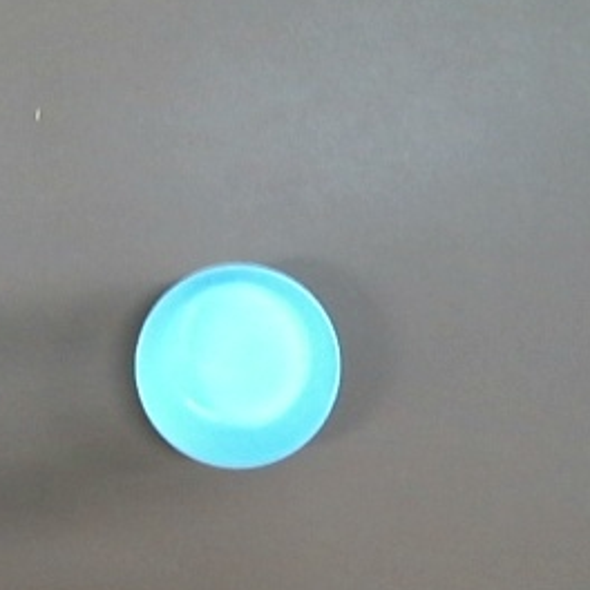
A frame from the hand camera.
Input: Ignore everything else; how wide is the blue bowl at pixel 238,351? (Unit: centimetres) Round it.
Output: 13
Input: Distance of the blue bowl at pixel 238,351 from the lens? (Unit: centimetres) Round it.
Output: 54
